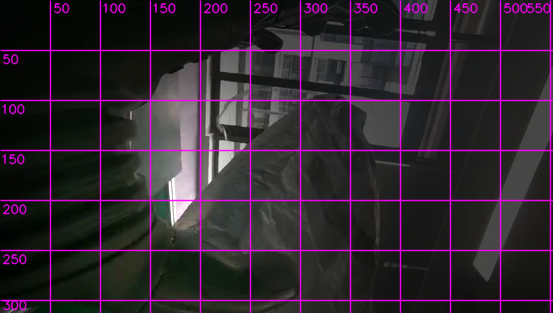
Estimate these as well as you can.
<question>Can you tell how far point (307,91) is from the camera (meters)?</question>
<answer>2.86 metres.</answer>
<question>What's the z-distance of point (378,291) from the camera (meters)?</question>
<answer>3.37 metres.</answer>
